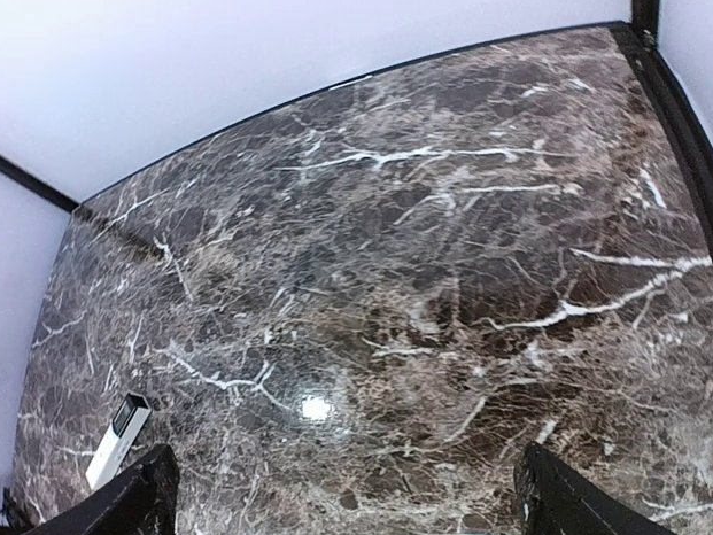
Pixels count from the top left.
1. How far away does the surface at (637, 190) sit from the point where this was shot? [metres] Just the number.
0.261
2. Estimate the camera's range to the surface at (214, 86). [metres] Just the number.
0.517
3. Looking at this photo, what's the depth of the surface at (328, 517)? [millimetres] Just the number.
269
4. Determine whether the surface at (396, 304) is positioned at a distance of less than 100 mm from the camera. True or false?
false
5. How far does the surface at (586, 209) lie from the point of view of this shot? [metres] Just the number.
0.277
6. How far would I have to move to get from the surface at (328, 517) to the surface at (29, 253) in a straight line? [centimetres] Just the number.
92.0
